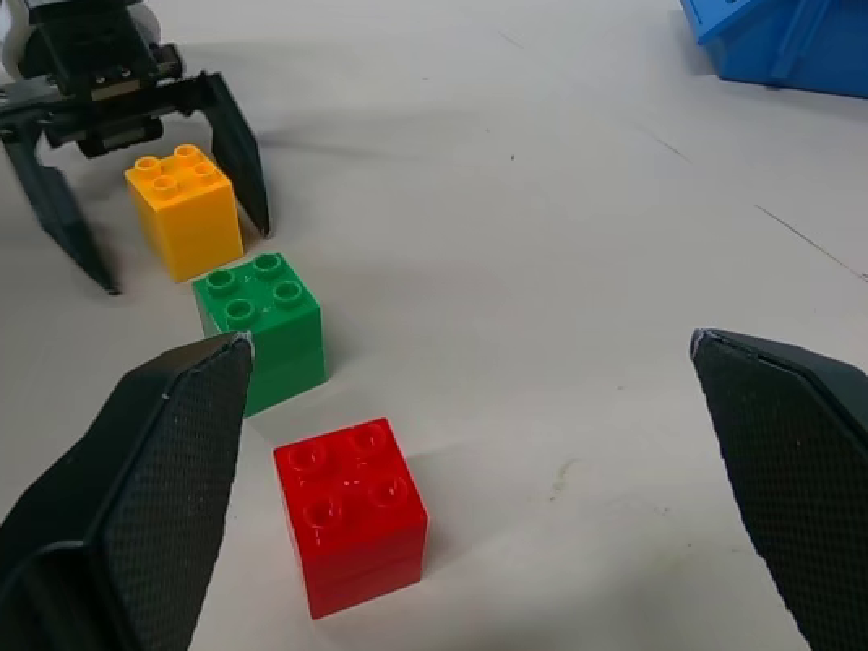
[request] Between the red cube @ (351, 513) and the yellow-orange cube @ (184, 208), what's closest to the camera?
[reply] red cube
